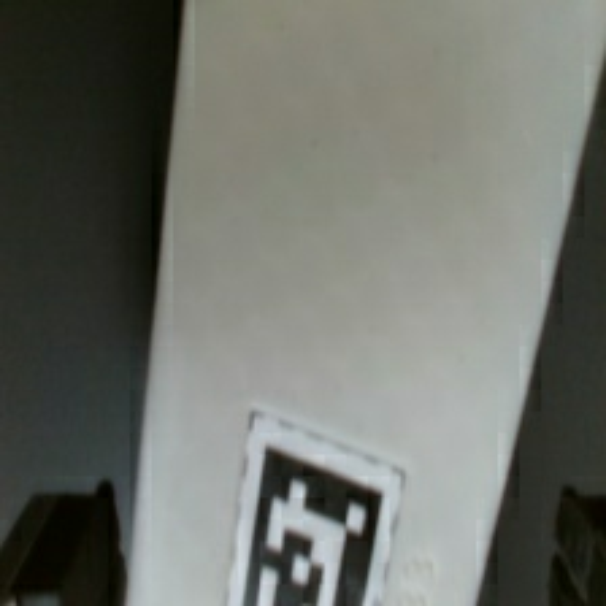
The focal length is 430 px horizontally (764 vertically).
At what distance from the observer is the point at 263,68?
0.198ft

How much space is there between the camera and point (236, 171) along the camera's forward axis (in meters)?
0.06

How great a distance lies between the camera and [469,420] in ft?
0.22

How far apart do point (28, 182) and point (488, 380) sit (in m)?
0.09

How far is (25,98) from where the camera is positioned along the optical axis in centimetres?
8.9

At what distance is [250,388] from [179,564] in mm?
21

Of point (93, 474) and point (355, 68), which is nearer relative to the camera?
point (355, 68)

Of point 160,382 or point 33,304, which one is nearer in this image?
point 160,382

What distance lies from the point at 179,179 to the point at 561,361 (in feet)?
0.29

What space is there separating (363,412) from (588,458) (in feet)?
0.23

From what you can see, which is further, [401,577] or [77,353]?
[77,353]

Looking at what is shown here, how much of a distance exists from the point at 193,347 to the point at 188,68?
0.02m

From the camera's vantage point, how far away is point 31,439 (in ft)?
0.33

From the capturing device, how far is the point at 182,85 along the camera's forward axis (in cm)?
6.1

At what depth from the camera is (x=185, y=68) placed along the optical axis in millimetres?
60

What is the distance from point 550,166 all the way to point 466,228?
13mm

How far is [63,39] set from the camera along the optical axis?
0.09m

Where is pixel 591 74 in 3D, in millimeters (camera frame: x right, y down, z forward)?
(40, -18, 61)

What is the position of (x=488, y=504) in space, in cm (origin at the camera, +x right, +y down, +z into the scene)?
(3.0, 1.9, 7.0)

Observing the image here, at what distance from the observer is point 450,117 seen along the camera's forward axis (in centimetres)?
6.1

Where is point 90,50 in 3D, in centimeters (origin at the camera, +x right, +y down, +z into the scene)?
(-4.4, -2.8, 8.8)
